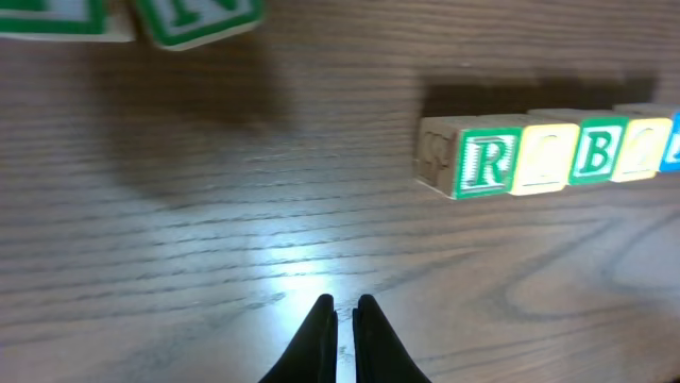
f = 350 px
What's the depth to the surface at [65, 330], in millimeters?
134 millimeters
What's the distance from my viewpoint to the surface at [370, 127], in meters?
0.146 meters
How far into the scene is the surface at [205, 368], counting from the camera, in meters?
0.160 meters
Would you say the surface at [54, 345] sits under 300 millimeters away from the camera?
Yes
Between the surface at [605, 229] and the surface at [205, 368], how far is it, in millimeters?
250 millimeters
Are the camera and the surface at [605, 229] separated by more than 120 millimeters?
Yes
